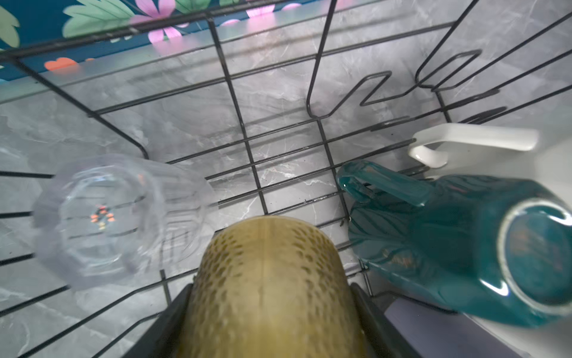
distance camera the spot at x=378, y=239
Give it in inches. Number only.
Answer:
5.9
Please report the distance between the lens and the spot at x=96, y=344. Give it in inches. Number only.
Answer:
7.7
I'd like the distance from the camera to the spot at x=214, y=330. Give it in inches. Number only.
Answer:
2.3
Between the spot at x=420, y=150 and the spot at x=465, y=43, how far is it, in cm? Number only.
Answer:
20.1
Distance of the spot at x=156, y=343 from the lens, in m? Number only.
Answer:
0.067
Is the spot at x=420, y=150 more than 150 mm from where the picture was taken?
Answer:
Yes
